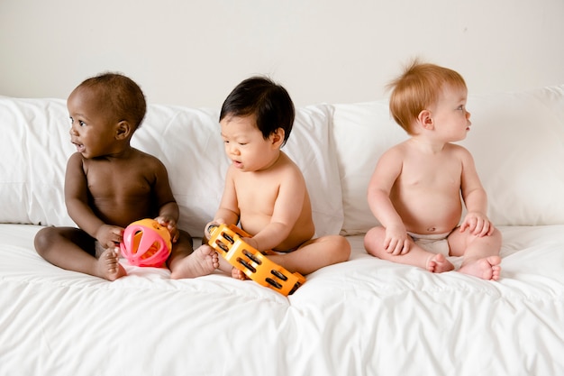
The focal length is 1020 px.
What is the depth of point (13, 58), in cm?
267.8
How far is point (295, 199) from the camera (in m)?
2.092
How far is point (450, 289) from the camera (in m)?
1.847
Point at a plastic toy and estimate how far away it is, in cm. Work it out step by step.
Pixel: (252, 260)
Edge pixels: (208, 229), (295, 290)
Size in pixels = sqrt((295 - 208)^2 + (290 - 229)^2) = 106 px
Physical size ≈ 20.0 cm
Depth = focal length * physical size / size in pixels = 1020 * 20.0 / 106 = 192.5 cm
